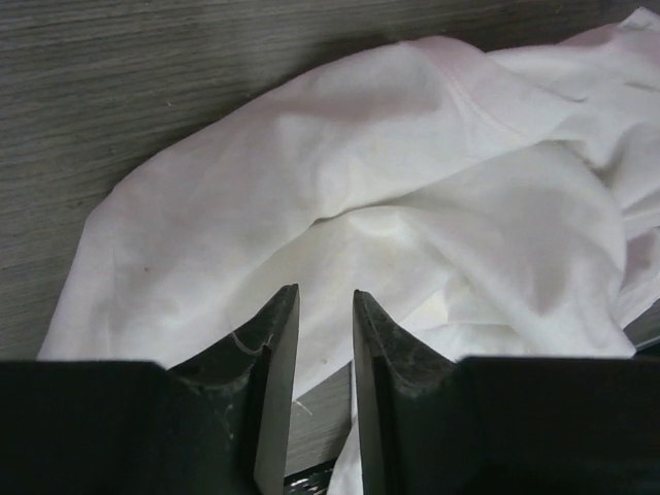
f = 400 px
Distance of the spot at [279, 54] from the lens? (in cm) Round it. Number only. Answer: 18
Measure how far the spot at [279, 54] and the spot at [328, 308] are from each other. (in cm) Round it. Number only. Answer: 12
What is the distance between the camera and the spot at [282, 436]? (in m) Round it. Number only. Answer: 0.10
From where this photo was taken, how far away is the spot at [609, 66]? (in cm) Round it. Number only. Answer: 16
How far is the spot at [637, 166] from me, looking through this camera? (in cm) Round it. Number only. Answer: 22
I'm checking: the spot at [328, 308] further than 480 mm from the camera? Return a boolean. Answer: False
